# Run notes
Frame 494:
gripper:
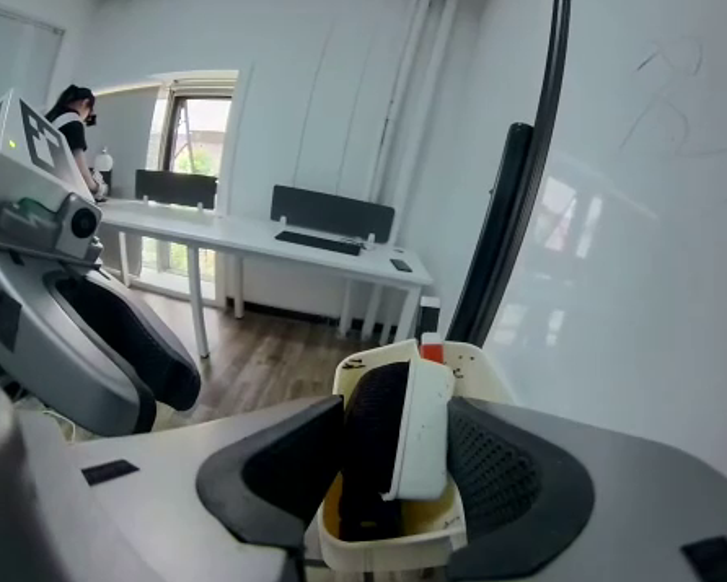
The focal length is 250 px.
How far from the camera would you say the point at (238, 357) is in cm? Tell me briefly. Roughly 150 centimetres.
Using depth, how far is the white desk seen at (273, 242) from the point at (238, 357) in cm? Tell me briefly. ~79 centimetres
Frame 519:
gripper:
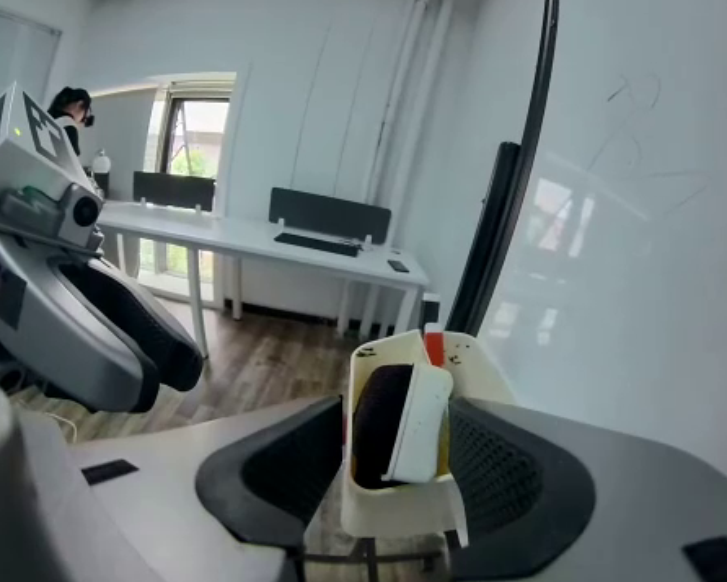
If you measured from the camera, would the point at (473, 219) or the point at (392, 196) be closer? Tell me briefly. The point at (473, 219), I think.
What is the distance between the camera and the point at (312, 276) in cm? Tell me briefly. 186 centimetres from the camera.
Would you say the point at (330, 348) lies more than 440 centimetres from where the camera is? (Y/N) N
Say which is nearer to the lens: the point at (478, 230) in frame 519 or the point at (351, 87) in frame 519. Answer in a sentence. Pretty sure it's the point at (478, 230) in frame 519.
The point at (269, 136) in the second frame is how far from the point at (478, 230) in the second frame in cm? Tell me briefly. ~181 centimetres
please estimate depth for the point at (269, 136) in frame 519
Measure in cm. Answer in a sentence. I'd say 149 centimetres.
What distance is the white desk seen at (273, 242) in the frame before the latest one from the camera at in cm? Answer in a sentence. Its depth is about 123 centimetres.
